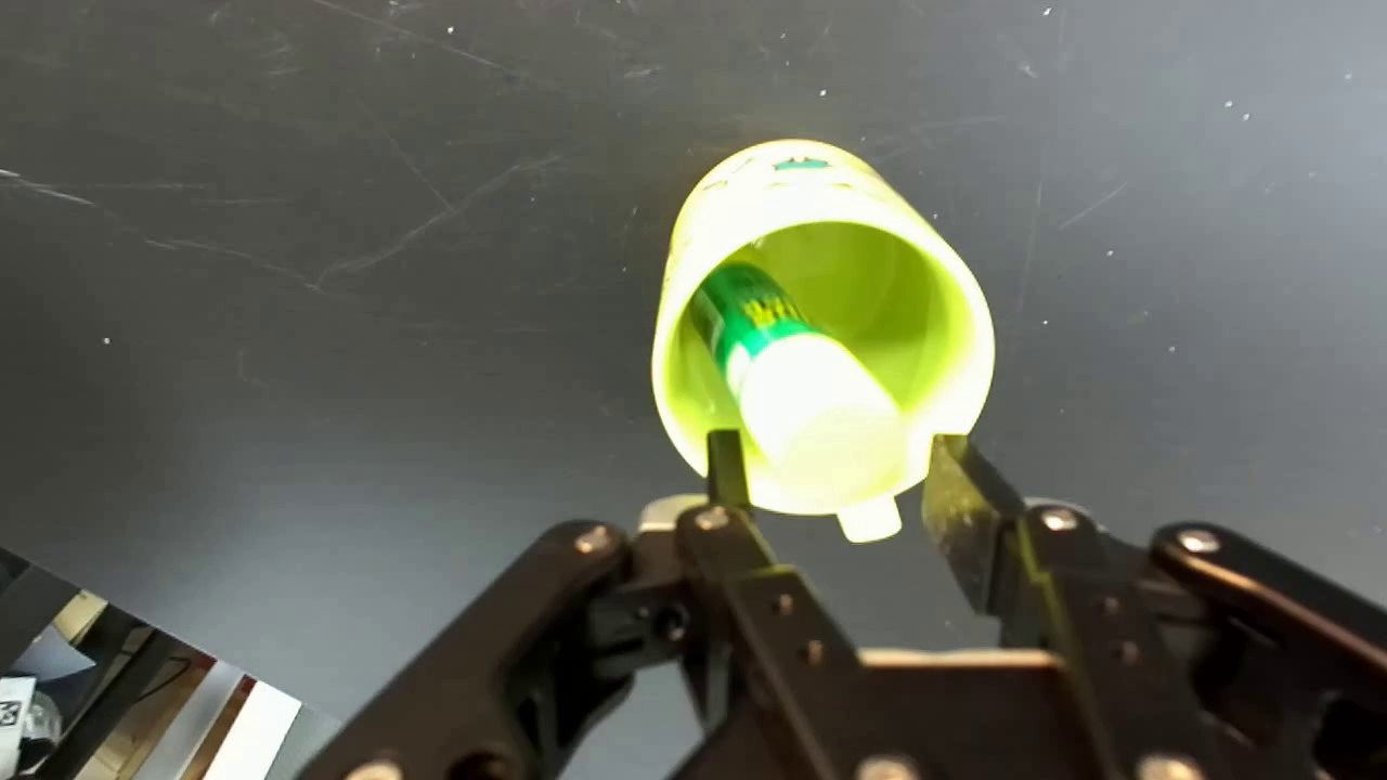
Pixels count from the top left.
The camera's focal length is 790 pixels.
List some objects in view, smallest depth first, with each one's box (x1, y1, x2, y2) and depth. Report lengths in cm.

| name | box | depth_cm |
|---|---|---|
| green white glue stick | [688, 262, 906, 542] | 17.6 |
| yellow cup | [651, 140, 995, 541] | 27.8 |

